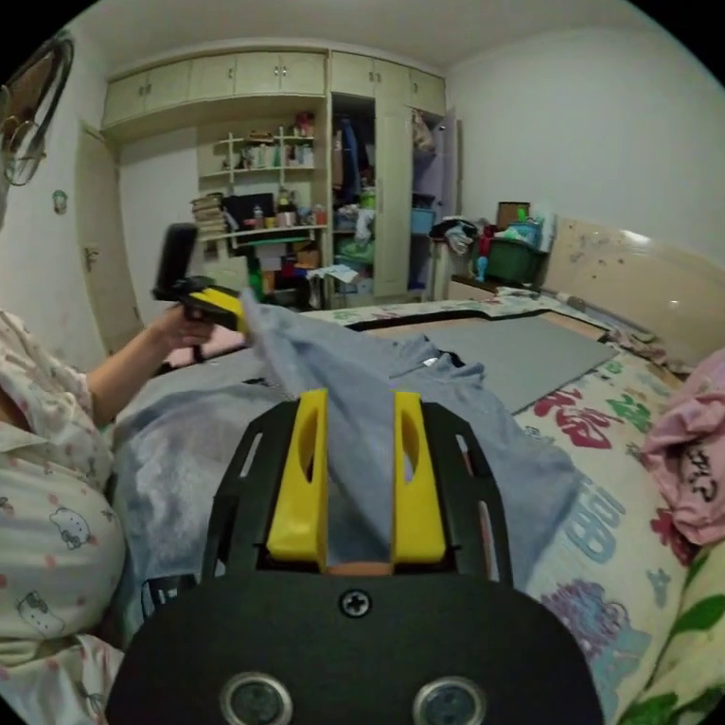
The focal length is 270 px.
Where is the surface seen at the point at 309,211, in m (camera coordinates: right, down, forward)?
(-0.745, -2.185, 3.535)

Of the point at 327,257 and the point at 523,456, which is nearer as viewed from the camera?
the point at 523,456

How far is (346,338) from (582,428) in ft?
2.77

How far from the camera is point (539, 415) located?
640 mm

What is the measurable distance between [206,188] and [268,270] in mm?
1650

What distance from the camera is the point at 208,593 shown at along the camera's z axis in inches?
1.47

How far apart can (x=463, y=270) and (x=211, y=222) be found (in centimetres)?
324.8

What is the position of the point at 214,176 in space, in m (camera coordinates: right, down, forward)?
(-2.138, -2.840, 3.141)

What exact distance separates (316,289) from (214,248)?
5.221 ft

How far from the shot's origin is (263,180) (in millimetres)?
3431

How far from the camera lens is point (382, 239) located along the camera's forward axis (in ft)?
12.07

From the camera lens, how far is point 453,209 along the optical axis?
3.53 m

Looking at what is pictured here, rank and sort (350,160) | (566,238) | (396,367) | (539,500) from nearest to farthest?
1. (539,500)
2. (396,367)
3. (566,238)
4. (350,160)

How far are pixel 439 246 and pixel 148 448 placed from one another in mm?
3522

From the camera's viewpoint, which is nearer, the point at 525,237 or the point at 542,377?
the point at 542,377

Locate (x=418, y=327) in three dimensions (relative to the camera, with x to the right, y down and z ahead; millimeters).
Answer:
(263, -168, 1244)

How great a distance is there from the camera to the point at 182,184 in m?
3.00

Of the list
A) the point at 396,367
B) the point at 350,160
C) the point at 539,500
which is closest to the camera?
the point at 539,500

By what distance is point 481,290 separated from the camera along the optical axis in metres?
2.49

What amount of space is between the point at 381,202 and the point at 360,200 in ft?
1.05

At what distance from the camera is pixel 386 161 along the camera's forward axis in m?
3.19

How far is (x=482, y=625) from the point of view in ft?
0.11
